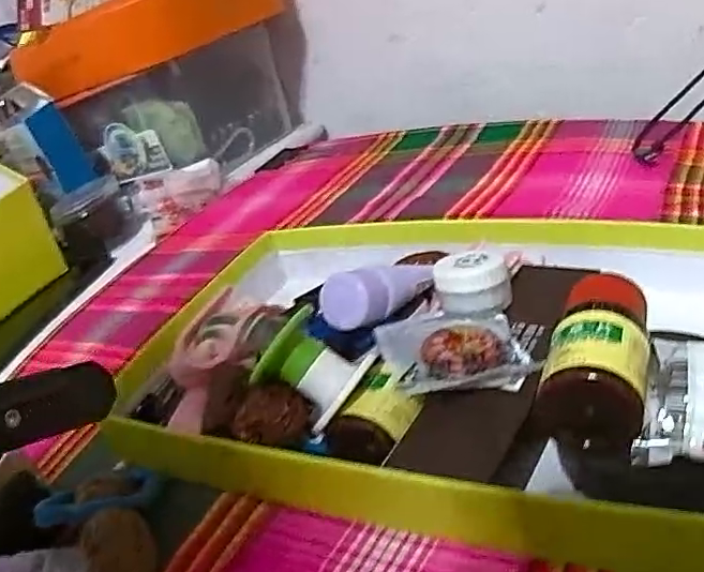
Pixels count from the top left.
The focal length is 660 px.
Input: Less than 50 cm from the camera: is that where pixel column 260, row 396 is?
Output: yes
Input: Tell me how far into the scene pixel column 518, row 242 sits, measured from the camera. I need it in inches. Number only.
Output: 11.6
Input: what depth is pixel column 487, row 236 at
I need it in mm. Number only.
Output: 304
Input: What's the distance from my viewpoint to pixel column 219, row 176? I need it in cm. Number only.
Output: 61.3
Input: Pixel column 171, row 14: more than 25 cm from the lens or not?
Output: yes
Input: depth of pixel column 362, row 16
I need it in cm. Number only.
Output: 67.4
